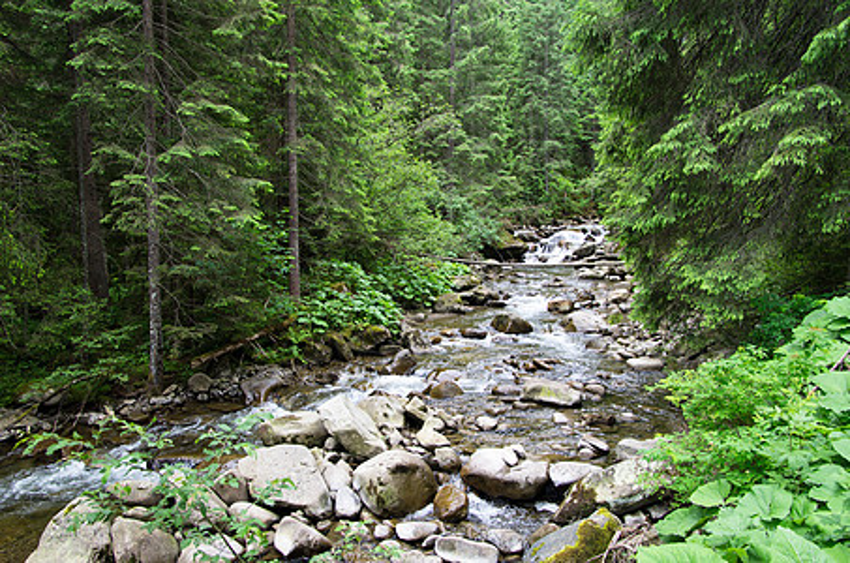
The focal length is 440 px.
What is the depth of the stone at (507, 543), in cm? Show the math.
Edge pixels: (485, 539), (525, 540)
Real size ≈ 37.7 cm
Apparent size = √((525 - 485)² + (540 - 539)²) = 40 px
Distance = focal length · real size / apparent size = 440 · 37.7 / 40 = 414.7 cm
